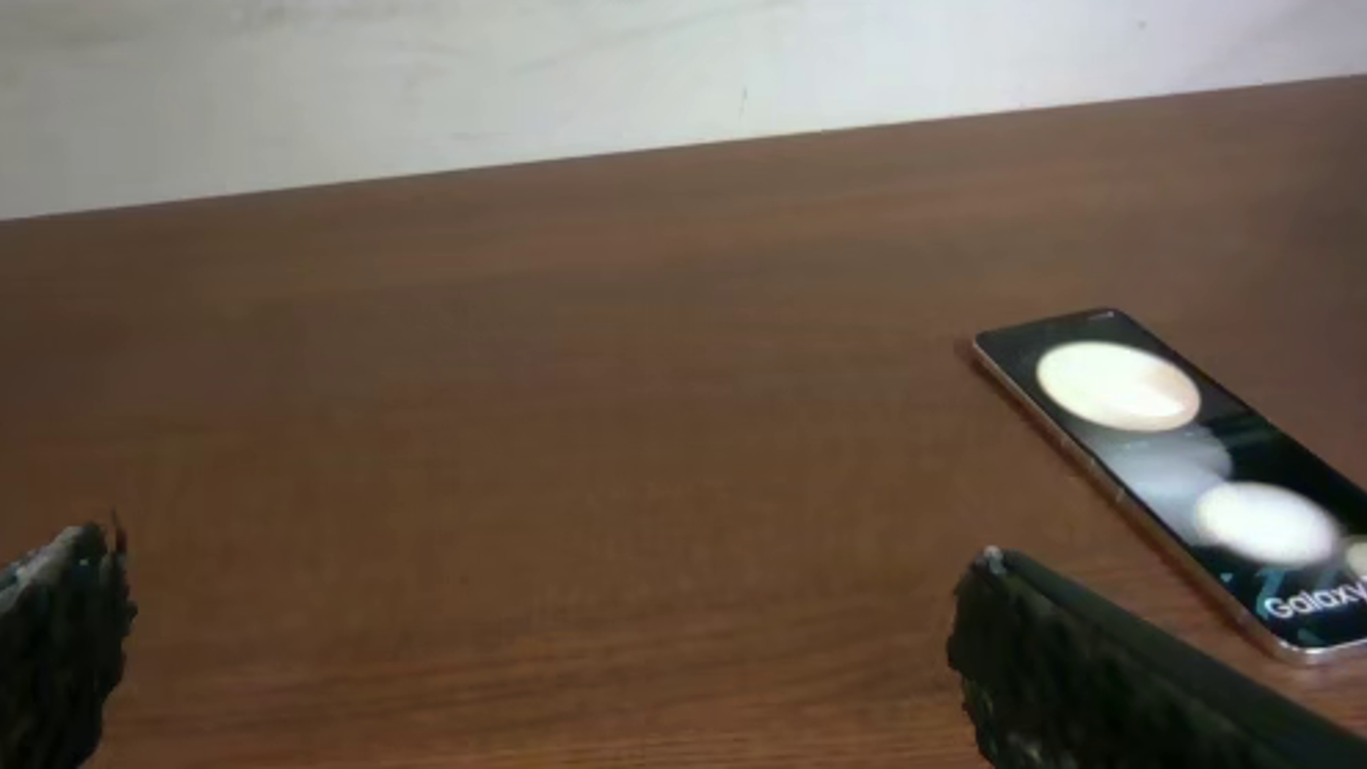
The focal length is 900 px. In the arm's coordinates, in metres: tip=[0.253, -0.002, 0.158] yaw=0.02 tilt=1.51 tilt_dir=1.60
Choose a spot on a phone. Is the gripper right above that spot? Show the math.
Phone: pixel (1307, 558)
Going straight down, the gripper lands: below the image
Error right in the image ≈ 0.219 m
Error up in the image ≈ 0.133 m
Image right, in the arm's axes = (cos(yaw), sin(yaw)) = (cos(0.02), sin(0.02)) = (1.000, 0.020)
Image up, in the arm's axes = (-sin(yaw), cos(yaw)) = (-0.020, 1.000)
Move = error right × image right + error up × image up = 0.219 × (1.000, 0.020) + 0.133 × (-0.020, 1.000) = (0.216, 0.137) m
Target = tip + move = (0.253, -0.002) + (0.216, 0.137) = (0.469, 0.135) m
Length of the move = √(0.216² + 0.137²) = 0.256 m
Lined up (within 0.02 m)? 0.256 ≥ 0.02, so no
